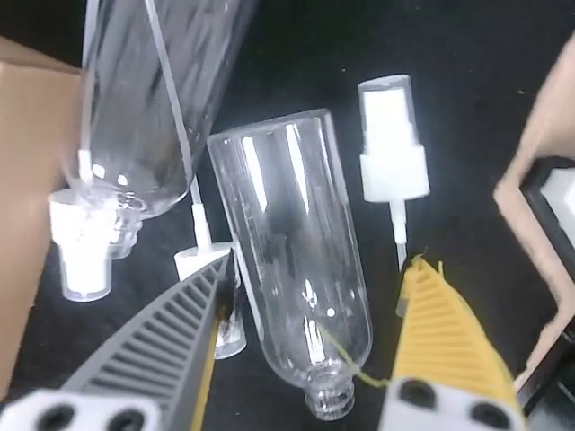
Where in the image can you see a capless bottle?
[287,206]

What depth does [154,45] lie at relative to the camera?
0.127 m

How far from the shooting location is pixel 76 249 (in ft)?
0.509

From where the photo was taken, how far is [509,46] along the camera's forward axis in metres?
0.153

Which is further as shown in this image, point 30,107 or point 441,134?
point 441,134

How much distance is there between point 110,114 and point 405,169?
10.1 cm

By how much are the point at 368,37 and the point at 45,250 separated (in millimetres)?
156

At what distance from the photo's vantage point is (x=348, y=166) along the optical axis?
6.46 inches

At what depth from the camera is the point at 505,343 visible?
17.3cm

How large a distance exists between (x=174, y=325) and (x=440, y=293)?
0.072 m

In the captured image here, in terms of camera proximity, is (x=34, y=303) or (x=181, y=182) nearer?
(x=181, y=182)

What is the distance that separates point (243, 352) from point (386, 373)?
64 millimetres

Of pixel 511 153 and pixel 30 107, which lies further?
pixel 511 153

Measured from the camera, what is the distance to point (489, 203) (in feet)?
0.533

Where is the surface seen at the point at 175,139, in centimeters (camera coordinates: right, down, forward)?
(-3.3, -2.3, 13.3)

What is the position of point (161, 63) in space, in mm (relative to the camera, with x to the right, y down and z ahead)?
(-36, -46, 128)

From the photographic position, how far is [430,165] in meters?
0.162

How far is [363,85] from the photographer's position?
153 millimetres
